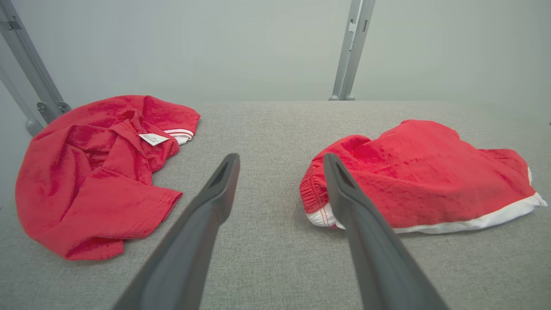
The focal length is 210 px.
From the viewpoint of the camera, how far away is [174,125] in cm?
34.0

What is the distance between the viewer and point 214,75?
711 millimetres

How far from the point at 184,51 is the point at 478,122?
786mm

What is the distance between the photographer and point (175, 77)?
27.60 inches

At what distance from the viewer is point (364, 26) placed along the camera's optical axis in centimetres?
67.5

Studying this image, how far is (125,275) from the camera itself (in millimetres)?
181

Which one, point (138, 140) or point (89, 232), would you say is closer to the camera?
point (89, 232)

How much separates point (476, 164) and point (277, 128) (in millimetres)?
271

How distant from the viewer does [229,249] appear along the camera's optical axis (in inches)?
7.94

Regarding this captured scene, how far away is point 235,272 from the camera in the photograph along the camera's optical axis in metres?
0.188

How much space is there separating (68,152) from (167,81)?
0.553m

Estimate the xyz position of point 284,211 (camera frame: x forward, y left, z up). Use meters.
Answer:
(0.235, -0.010, -0.072)

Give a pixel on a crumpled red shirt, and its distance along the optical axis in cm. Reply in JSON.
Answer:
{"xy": [95, 184], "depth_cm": 21.7}

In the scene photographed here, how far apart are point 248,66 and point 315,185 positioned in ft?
1.987

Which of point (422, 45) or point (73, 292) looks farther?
point (422, 45)

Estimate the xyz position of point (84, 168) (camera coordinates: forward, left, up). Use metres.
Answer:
(0.226, 0.214, -0.025)

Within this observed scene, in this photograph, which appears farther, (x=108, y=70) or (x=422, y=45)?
(x=422, y=45)

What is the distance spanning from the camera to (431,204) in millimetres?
193
